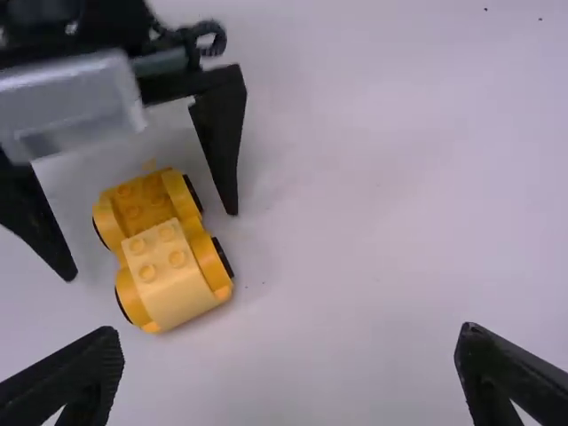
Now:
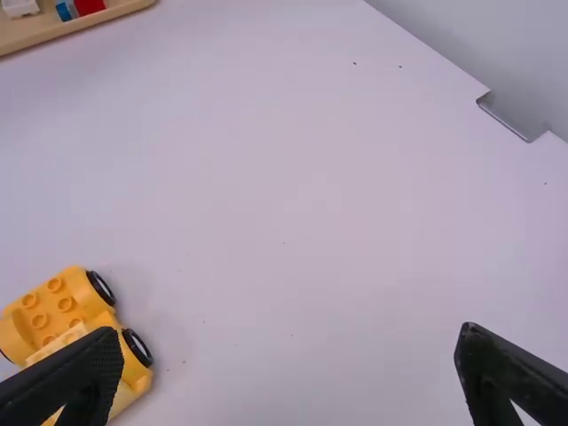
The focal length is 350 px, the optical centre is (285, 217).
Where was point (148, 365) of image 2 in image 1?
[231, 276]
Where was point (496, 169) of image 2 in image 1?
out of view
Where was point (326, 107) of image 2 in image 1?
[445, 50]
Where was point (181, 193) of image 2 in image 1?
[278, 116]
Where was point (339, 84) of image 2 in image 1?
[463, 27]
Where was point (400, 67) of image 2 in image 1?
[541, 14]
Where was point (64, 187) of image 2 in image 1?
hidden
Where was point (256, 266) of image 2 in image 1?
[348, 203]
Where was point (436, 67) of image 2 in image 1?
out of view
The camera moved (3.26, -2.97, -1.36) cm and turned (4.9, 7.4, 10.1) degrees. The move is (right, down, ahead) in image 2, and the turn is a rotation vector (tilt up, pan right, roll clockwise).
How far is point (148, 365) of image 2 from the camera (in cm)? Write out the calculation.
Match in image 1: (231, 276)
Lens distortion: small
With the camera's turn undone = (231, 276) rotated by (-4.9, -7.4, -10.1) degrees = (197, 322)
Shift in x = 197 − 148 = 49 px
Pixels from centre = 197 − 285 = -88 px
Depth = (focal length × move right − pixels from centre × move ahead) ÷ shift = (350 × 3.26 − (-88) × (-1.36)) ÷ 49 = (1141 − 119.68) ÷ 49 = 1021.32 ÷ 49 = 20.8 cm
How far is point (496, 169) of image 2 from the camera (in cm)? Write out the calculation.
Match in image 1: out of view, so can't triangulate
Depth by eye ≈ 30.2 cm
